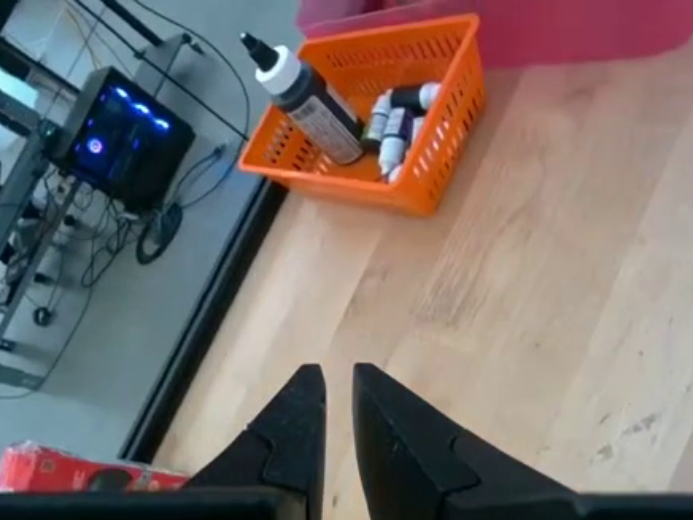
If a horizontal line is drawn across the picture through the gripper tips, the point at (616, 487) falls below it.
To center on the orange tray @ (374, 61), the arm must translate right.
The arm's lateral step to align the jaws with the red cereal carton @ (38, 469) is 6 inches left.
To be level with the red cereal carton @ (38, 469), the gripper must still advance 5 inches.
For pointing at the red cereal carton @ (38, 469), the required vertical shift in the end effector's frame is down.
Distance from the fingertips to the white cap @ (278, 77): 10 inches.
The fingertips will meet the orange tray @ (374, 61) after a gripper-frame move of 2 inches right, 3 inches up and 11 inches forward.
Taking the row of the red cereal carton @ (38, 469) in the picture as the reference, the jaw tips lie above it.
